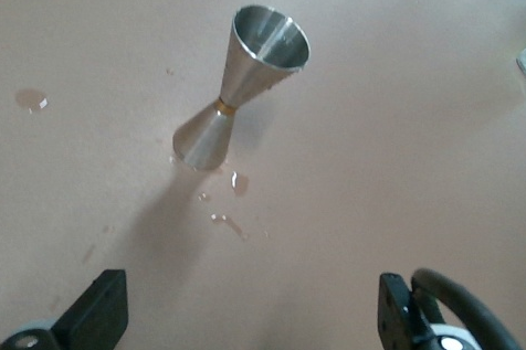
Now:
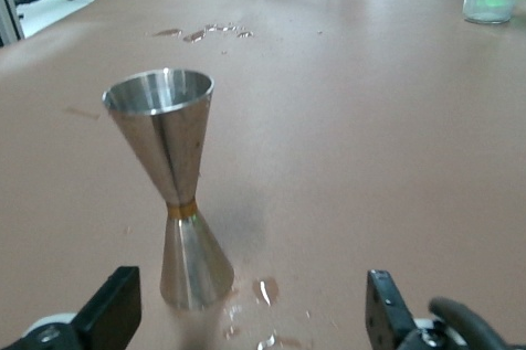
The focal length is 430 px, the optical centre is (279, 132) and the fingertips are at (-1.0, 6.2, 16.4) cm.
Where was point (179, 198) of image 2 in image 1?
[229, 102]
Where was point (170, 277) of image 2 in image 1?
[185, 136]
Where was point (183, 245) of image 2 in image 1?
[209, 127]
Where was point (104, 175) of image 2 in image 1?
[168, 3]
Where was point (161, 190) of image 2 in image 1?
[223, 90]
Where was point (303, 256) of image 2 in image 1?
[274, 177]
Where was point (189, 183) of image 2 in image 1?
[242, 101]
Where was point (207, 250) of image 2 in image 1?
[221, 139]
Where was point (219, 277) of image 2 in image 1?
[216, 157]
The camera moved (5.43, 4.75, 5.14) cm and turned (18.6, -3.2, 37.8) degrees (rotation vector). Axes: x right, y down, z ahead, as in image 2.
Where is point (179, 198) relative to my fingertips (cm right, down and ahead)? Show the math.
Match in image 1: (229, 102)
Lens distortion: small
Without the rotation = (229, 102) rotated by (-18.6, 3.2, -37.8) degrees = (288, 265)
Shift in x = 288 - 179 = 109 px
Pixels from centre = 288 - 279 = 9 px
Depth = (focal length * move right - pixels from centre * move ahead) / shift = (430 * 5.43 - 9 * 5.14) / 109 = (2334.9 - 46.26) / 109 = 2288.64 / 109 = 21.0 cm
Right of the camera = (x - centre x) * depth / focal length = (179 - 279) * 21.0 / 430 = -4.9 cm
Down from the camera = (y - centre y) * depth / focal length = (198 - 132) * 21.0 / 430 = 3.2 cm
From the fingertips = (right, down, depth) - fingertips = (-4.9, 3.2, 21.0) - (-1.0, 6.2, 16.4) = (-3.9, -3.0, 4.6) cm
Between the fingers? no
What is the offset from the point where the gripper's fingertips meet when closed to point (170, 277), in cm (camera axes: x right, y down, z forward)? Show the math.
Match in image 1: (185, 136)
Lens distortion: small
Without the rotation = (185, 136) rotated by (-18.6, 3.2, -37.8) degrees = (273, 325)
Shift in x = 273 - 170 = 103 px
Pixels from centre = 273 - 279 = -6 px
Depth = (focal length * move right - pixels from centre * move ahead) / shift = (430 * 5.43 - (-6) * 5.14) / 103 = (2334.9 - (-30.84)) / 103 = 2365.74 / 103 = 23.0 cm
Right of the camera = (x - centre x) * depth / focal length = (170 - 279) * 23.0 / 430 = -5.8 cm
Down from the camera = (y - centre y) * depth / focal length = (277 - 132) * 23.0 / 430 = 7.8 cm
From the fingertips = (right, down, depth) - fingertips = (-5.8, 7.8, 23.0) - (-1.0, 6.2, 16.4) = (-4.8, 1.6, 6.6) cm
Between the fingers? no
